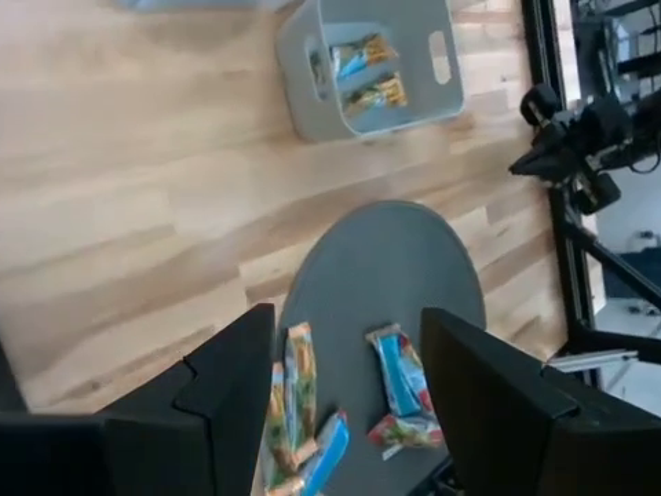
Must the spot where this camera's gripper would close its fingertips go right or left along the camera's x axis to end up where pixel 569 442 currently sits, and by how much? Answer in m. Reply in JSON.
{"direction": "right", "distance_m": 0.023}

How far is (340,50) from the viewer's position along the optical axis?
0.507m

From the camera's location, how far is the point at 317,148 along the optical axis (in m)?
0.495

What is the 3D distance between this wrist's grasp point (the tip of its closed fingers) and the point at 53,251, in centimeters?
31.5

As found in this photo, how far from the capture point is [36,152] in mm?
326

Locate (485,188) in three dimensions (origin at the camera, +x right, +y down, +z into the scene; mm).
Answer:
(243, -94, 708)

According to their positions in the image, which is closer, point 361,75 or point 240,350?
point 240,350

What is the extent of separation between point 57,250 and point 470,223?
54.9 centimetres

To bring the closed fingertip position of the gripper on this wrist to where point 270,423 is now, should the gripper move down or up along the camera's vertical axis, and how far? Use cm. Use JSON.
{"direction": "down", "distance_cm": 16.0}

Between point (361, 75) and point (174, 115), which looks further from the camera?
point (361, 75)

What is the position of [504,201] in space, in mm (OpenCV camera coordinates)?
(287, -76, 746)

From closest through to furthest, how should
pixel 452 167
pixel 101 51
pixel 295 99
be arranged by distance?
pixel 101 51, pixel 295 99, pixel 452 167

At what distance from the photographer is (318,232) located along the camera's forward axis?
1.631 feet

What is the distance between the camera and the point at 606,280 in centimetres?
94.3

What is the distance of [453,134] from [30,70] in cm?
52.4

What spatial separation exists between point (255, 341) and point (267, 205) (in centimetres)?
38.0

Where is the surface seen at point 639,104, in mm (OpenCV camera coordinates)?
(403, -188, 591)

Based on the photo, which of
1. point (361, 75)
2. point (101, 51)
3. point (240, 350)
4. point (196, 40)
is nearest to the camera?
point (240, 350)

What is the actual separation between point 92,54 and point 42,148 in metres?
0.087

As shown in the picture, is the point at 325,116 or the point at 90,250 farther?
the point at 325,116

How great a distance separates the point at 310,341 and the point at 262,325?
400mm

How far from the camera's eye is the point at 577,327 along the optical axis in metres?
0.885

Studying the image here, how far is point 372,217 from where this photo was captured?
54.6 centimetres

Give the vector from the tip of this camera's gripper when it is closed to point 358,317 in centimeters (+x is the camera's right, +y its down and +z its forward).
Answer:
(2.7, 6.3, 42.4)

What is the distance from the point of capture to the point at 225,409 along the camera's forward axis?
0.063 metres

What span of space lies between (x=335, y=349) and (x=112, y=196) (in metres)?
0.286

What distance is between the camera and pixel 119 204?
364 millimetres
